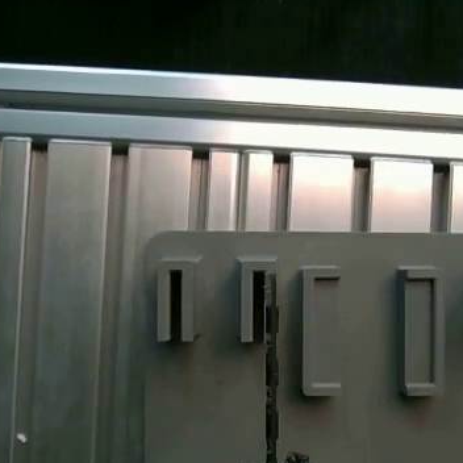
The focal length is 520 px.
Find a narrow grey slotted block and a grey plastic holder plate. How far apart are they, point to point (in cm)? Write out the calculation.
Narrow grey slotted block: pixel (421, 292), depth ≈ 24.0 cm
Grey plastic holder plate: pixel (395, 455), depth ≈ 24.7 cm
Offset across the image ≈ 7.9 cm
Depth offset = 24.7 − 24.0 = 0.7 cm
Straight-line distance = √(offset across the image² + depth offset²) = √(7.9² + 0.7²) = 7.9 cm
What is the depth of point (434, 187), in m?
0.26
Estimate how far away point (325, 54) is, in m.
1.06
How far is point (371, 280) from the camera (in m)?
0.25
